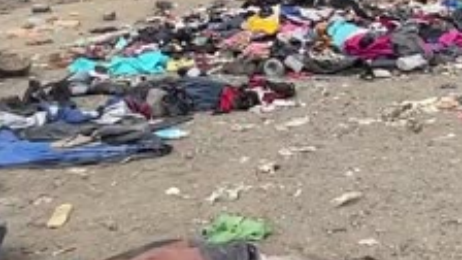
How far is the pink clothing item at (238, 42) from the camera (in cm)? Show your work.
Opposite edges: (222, 48), (249, 31)
Physical size ~ 32.2 cm
Size in pixels = sqrt((249 - 222)**2 + (48 - 31)**2) = 32 px
Focal length ~ 910 px
Distance from the camera = focal length * physical size / size in pixels = 910 * 32.2 / 32 = 915.7 cm
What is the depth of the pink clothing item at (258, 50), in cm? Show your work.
Opposite edges: (241, 50), (270, 52)
Physical size ~ 27.5 cm
Size in pixels = sqrt((270 - 241)**2 + (52 - 50)**2) = 29 px
Distance from the camera = focal length * physical size / size in pixels = 910 * 27.5 / 29 = 862.9 cm
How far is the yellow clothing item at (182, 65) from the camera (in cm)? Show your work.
Opposite edges: (166, 66), (195, 63)
Physical size ~ 27.5 cm
Size in pixels = sqrt((195 - 166)**2 + (66 - 63)**2) = 29 px
Distance from the camera = focal length * physical size / size in pixels = 910 * 27.5 / 29 = 862.9 cm
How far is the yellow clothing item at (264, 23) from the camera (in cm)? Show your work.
Opposite edges: (243, 24), (280, 25)
Physical size ~ 38.9 cm
Size in pixels = sqrt((280 - 243)**2 + (25 - 24)**2) = 37 px
Distance from the camera = focal length * physical size / size in pixels = 910 * 38.9 / 37 = 956.7 cm
